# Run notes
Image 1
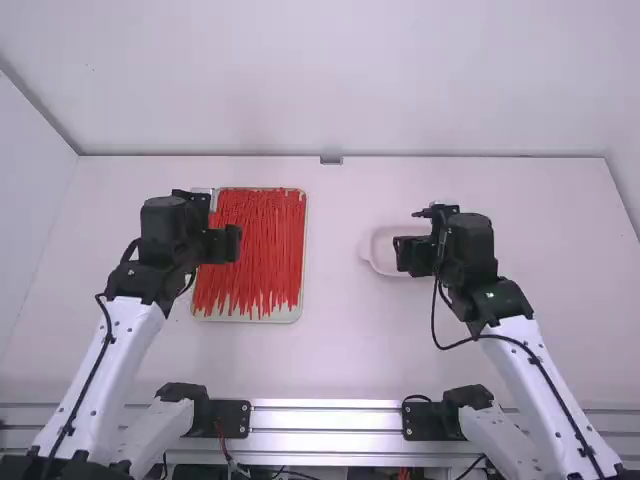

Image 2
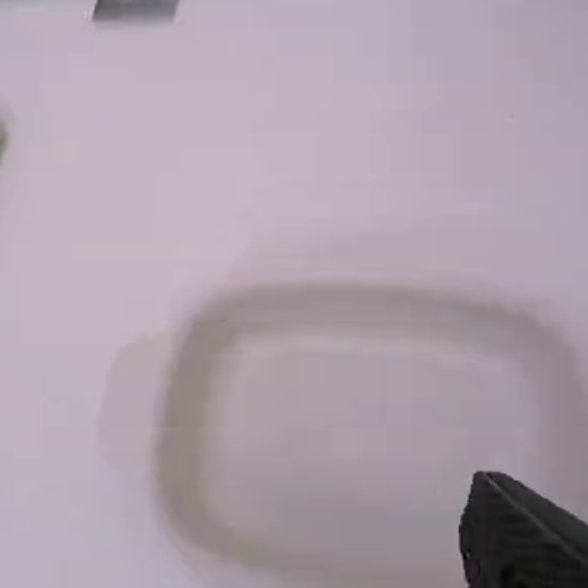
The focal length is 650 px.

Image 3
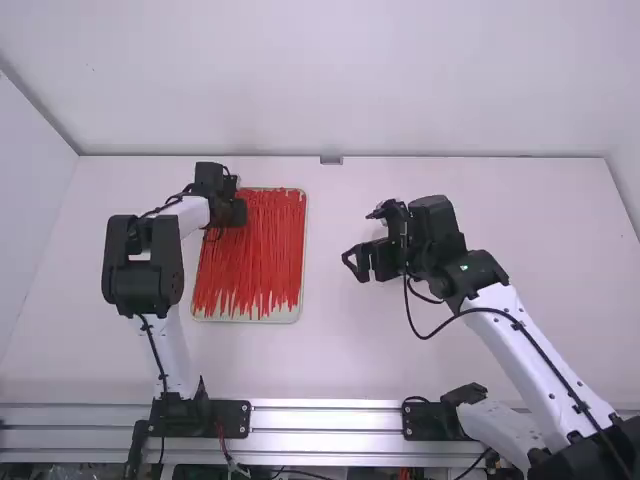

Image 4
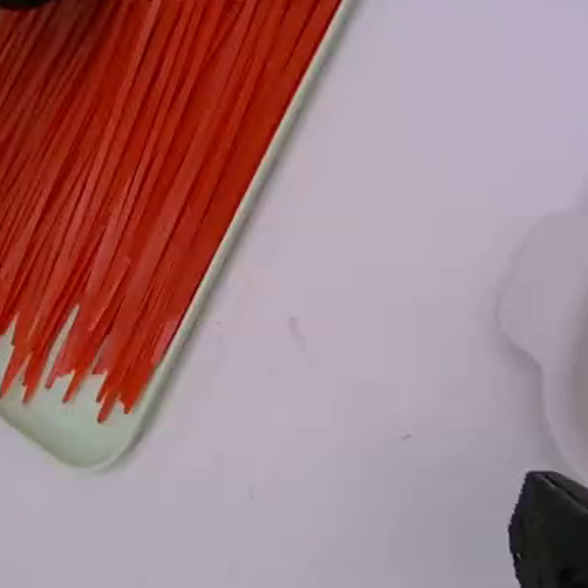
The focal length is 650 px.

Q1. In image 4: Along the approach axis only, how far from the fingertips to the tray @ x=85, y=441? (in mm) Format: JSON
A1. {"answer_mm": 213}

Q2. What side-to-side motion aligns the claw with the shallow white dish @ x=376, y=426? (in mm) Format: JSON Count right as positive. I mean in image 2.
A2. {"right_mm": 82}

